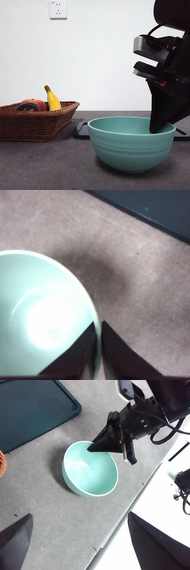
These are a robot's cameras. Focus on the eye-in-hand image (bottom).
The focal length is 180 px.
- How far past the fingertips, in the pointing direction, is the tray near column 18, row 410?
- Roughly 0.326 meters.
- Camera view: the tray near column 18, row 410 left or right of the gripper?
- Easy: left.
